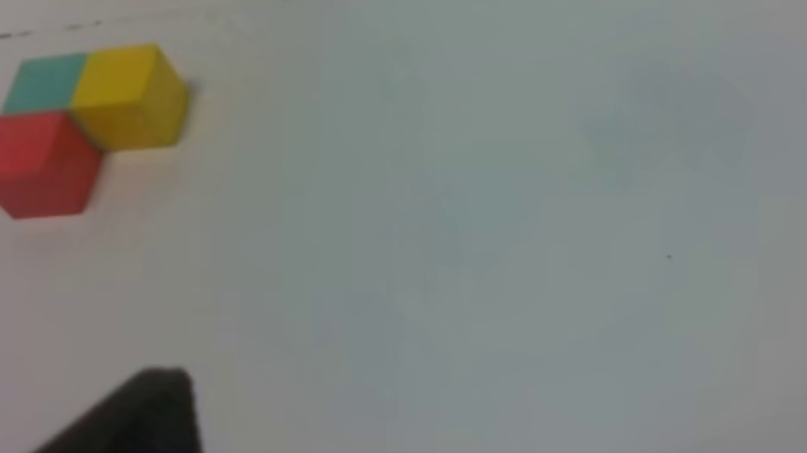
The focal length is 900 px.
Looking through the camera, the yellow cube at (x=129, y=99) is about 41.9 cm away.
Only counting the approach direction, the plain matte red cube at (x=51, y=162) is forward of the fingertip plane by 28.9 cm.
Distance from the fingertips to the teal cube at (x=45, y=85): 38.8 cm.
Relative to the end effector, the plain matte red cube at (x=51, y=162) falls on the left.
